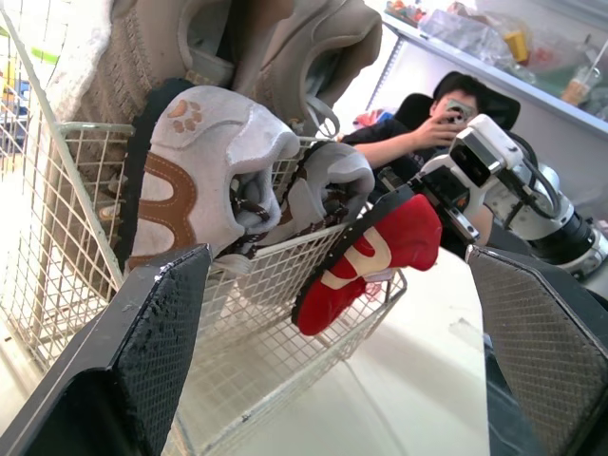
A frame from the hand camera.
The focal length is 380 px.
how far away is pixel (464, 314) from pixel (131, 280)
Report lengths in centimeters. 62.3 cm
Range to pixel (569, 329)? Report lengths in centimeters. 6.4 cm
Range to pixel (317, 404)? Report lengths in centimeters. 34.2 cm
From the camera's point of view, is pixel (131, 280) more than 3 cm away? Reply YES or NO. YES
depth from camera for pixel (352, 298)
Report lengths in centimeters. 33.5 cm
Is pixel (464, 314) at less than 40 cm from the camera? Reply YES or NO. NO
